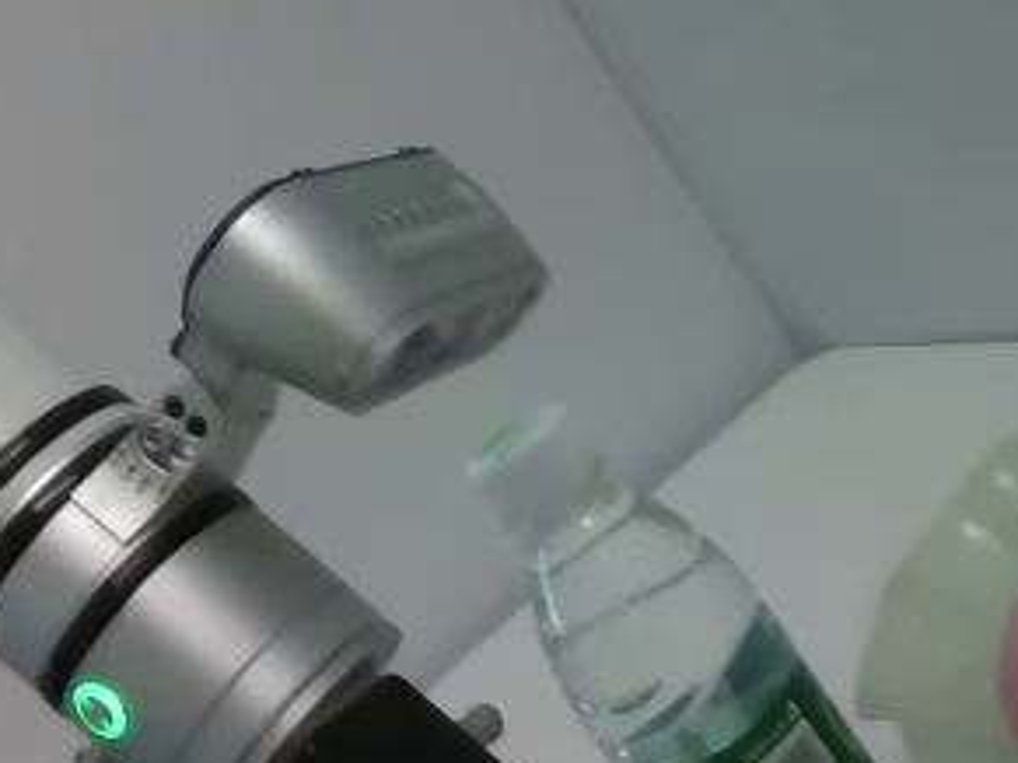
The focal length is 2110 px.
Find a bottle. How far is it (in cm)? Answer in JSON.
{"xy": [729, 743], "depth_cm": 56.2}
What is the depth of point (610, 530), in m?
0.563
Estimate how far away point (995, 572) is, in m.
0.652
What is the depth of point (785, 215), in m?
1.011
